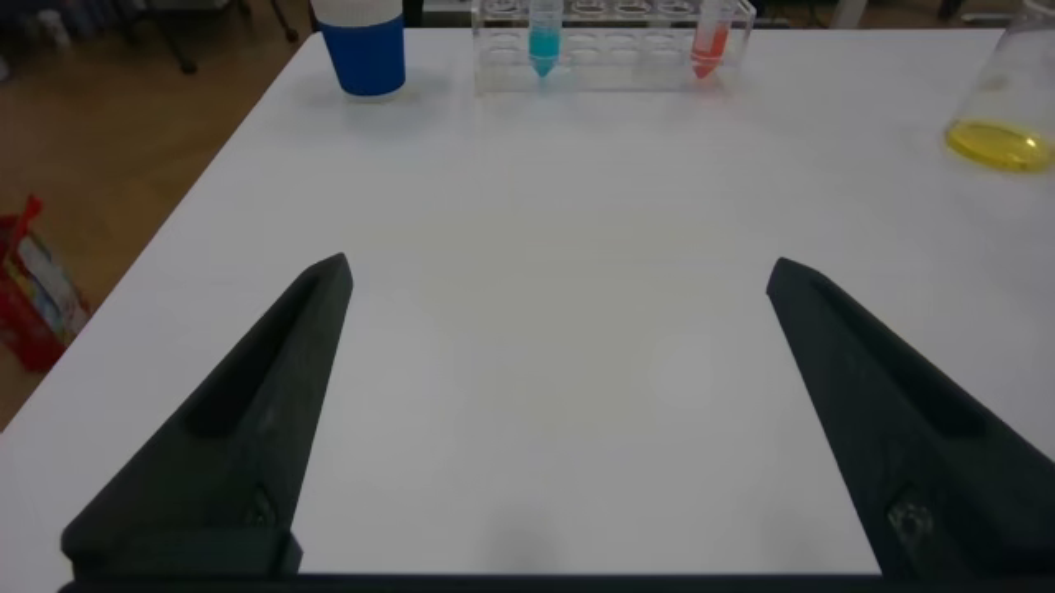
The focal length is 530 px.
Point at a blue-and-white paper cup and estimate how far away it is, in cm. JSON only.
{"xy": [360, 23], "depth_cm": 42.2}
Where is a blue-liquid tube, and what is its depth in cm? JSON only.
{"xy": [544, 50], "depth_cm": 46.2}
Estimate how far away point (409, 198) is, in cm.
37.6
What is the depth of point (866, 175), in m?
0.400
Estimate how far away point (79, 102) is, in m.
2.022
